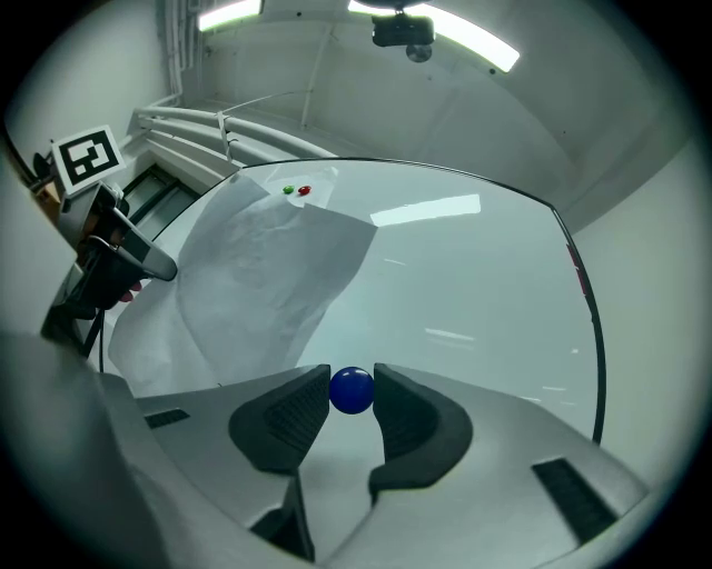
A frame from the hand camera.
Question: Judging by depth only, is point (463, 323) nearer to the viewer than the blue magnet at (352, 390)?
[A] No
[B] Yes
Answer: A

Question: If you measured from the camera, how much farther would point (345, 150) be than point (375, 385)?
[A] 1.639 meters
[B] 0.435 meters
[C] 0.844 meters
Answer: A

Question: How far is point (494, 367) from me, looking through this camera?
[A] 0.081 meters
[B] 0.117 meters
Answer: B

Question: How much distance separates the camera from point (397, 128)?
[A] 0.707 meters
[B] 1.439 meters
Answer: B

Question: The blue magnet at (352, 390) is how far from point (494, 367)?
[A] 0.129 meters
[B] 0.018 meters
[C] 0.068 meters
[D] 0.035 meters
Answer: A

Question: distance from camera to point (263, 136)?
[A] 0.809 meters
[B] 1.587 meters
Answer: A

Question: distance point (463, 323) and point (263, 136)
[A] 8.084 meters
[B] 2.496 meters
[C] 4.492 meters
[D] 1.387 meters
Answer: D

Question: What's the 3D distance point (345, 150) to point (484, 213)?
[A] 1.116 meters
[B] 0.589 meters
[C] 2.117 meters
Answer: C

